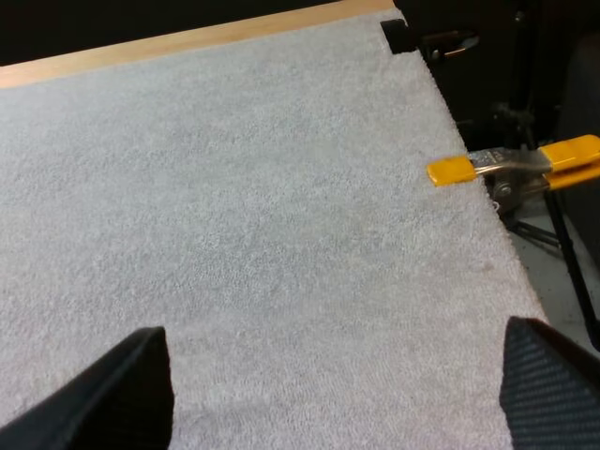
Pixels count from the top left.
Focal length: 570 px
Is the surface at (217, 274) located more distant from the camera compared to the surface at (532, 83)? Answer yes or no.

No

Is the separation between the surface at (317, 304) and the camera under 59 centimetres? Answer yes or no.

Yes

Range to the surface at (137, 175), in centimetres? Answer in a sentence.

The distance from the camera to the surface at (137, 175) is 50.9 centimetres.

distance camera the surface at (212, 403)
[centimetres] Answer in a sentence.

Measured from the camera, the surface at (212, 403) is 34.7 centimetres away.

